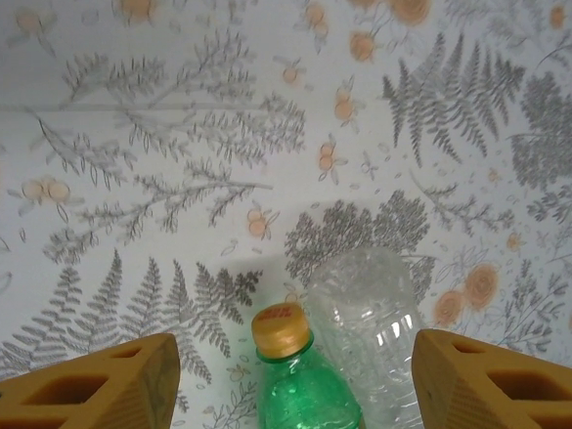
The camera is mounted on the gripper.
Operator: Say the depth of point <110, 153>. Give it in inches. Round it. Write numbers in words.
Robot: Eight inches
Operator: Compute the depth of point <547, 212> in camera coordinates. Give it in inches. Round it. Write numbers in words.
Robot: Fourteen inches
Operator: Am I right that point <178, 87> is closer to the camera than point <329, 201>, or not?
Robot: Yep
